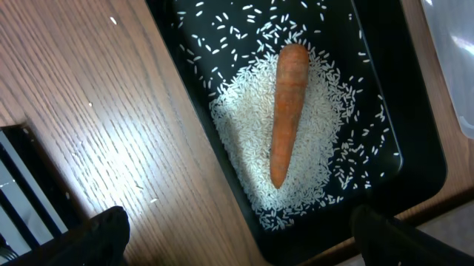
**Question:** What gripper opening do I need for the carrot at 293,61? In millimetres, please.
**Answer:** Approximately 22 millimetres.

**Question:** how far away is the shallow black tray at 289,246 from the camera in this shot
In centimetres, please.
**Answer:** Approximately 23 centimetres.

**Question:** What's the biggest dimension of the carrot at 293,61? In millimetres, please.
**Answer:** Approximately 119 millimetres.

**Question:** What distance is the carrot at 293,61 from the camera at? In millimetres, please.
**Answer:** Approximately 200 millimetres.

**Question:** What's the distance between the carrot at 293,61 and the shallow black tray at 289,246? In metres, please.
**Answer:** Approximately 0.17 metres.

